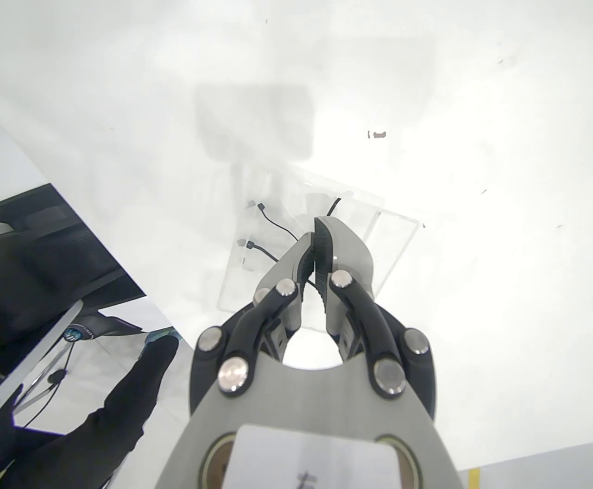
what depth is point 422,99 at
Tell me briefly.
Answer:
In camera coordinates, point 422,99 has a depth of 12.6 centimetres.
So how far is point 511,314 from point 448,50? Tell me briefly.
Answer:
Measured in 3D, the distance from point 511,314 to point 448,50 is 23.0 centimetres.
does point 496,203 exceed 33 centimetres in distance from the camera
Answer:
No.
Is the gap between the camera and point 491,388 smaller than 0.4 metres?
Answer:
Yes.
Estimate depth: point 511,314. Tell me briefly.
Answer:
Along the camera's viewing axis, point 511,314 is 19.8 centimetres out.
